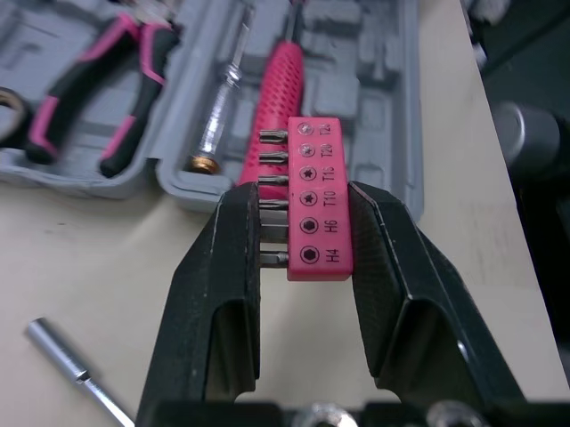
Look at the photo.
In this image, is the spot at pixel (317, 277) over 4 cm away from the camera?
yes

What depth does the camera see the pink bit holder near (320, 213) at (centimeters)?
Approximately 8.7 cm.

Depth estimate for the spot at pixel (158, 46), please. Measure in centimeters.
Around 19.7 cm.

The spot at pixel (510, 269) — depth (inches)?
Looks like 6.0 in.

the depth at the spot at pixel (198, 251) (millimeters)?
About 67 mm.

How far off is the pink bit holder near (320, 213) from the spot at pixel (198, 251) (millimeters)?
It's about 33 mm.

